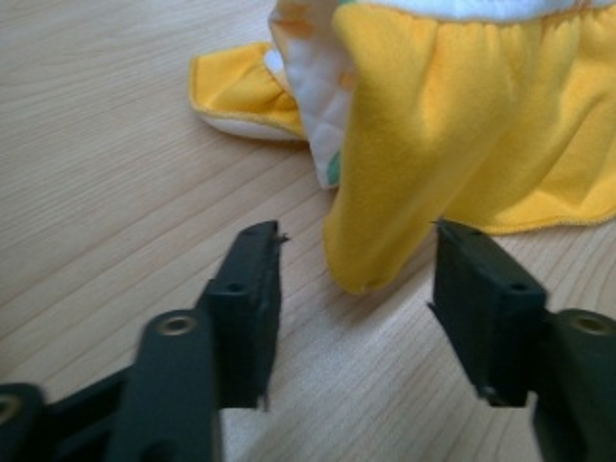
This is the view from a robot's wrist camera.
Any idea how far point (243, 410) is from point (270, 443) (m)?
My estimate is 0.011 m.
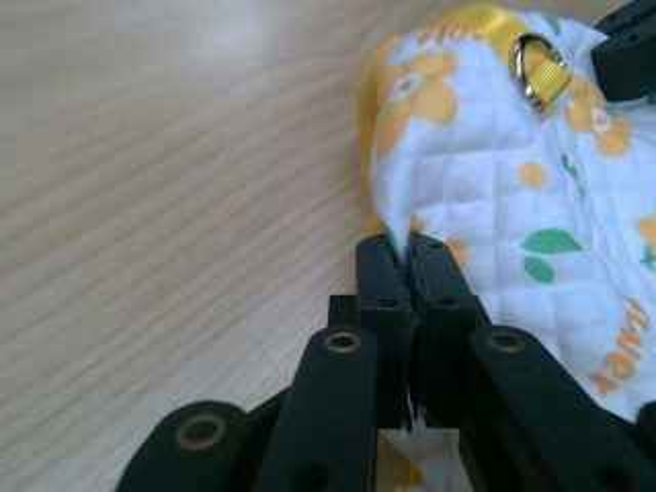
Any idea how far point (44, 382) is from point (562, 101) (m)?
My estimate is 0.164 m.
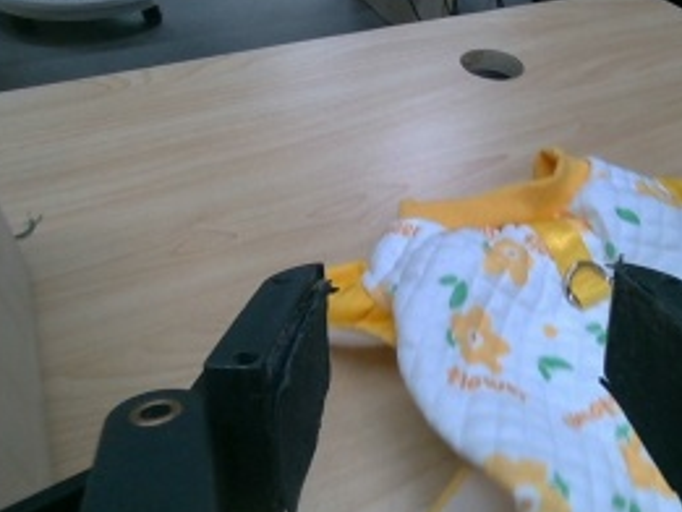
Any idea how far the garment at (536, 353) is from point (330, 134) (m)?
My estimate is 0.200 m.
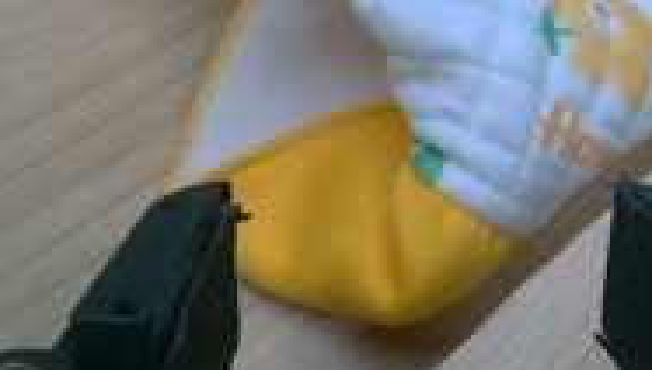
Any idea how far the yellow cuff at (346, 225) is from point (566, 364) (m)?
My estimate is 0.046 m.
